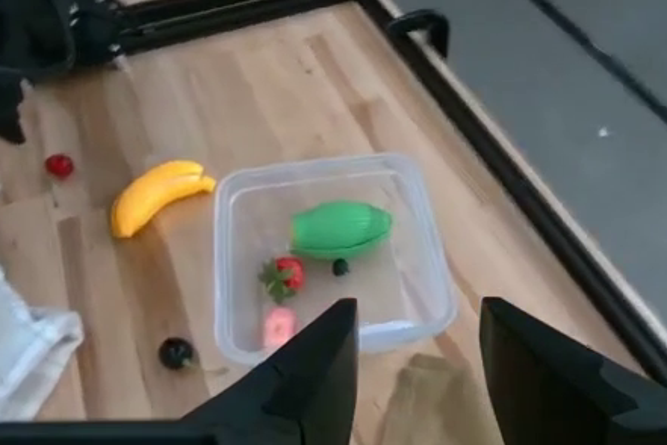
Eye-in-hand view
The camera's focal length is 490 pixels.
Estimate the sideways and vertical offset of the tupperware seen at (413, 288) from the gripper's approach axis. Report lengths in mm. right: 19 mm and down: 140 mm
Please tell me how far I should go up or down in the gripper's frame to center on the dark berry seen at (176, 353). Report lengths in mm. down: 163 mm
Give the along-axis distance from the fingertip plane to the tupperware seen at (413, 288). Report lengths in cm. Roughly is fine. approximately 29 cm
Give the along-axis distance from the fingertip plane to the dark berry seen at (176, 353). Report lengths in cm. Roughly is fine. approximately 22 cm
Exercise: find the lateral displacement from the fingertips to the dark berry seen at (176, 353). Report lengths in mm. left: 167 mm
